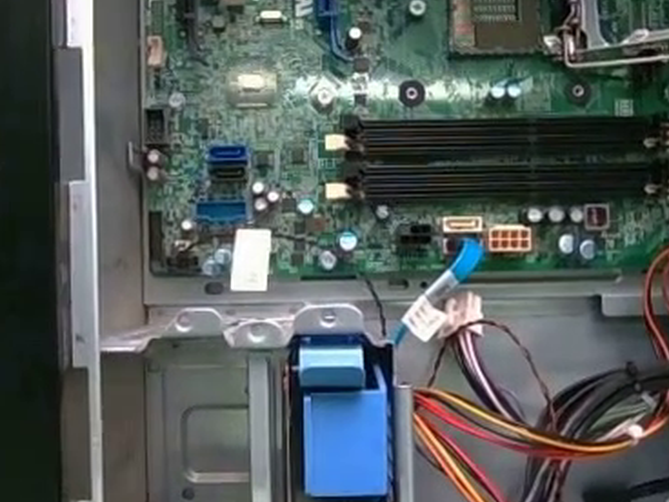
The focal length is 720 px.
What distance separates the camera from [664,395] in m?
0.29

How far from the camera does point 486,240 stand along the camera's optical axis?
0.32 meters

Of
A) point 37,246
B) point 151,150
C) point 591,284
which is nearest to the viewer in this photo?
point 37,246

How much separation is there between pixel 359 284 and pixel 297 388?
149mm

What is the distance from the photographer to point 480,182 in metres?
0.32

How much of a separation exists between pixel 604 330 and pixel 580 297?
0.062 feet

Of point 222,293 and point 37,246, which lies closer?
point 37,246

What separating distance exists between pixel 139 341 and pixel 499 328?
194 millimetres

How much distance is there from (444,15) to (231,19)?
96 mm

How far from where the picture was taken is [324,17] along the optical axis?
1.067ft

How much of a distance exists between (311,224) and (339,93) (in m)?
0.06

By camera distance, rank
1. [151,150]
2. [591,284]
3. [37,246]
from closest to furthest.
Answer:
1. [37,246]
2. [151,150]
3. [591,284]

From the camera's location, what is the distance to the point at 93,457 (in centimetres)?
16.8

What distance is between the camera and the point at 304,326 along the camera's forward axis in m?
0.18

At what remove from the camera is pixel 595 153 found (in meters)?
0.33

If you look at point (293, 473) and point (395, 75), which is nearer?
point (293, 473)

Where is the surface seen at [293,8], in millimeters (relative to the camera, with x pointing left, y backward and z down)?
(19, -328, -109)

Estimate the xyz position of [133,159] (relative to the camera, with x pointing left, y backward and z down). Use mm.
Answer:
(85, -302, -38)

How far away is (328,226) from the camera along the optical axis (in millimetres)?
323

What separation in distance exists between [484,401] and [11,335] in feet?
0.67

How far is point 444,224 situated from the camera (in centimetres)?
31.5

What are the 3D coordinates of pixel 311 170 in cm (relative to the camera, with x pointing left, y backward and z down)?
(1.0, -32.3, -3.6)
